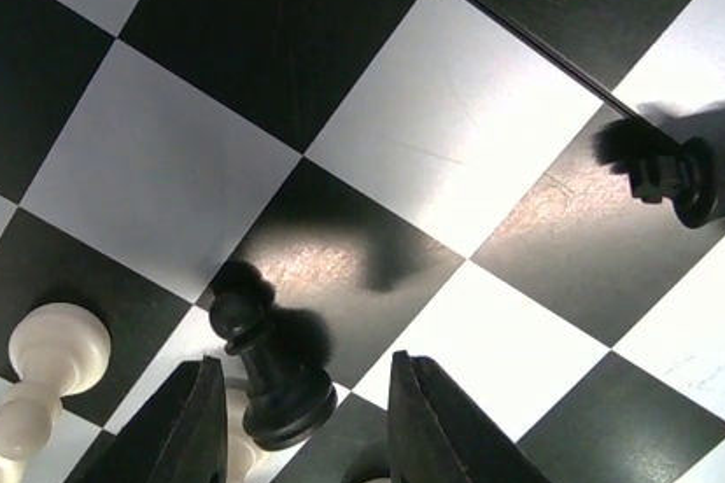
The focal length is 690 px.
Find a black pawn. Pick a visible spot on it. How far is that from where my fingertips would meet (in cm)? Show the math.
Where the fingertips would meet: at (309, 397), depth ≈ 9.5 cm
Black pawn: at (272, 370), depth ≈ 10.7 cm
Ahead = object depth - fingertip depth = 10.7 - 9.5 = 1.2 cm
Right of the fingertips ≈ -0.6 cm
Down from the fingertips ≈ 0.0 cm
Straight-line distance = √(ahead² + right² + down²) = √(1.2² + (-0.6)² + 0.0²) = 1.3 cm
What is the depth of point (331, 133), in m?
0.101
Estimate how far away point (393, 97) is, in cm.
9.9
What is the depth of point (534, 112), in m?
0.100
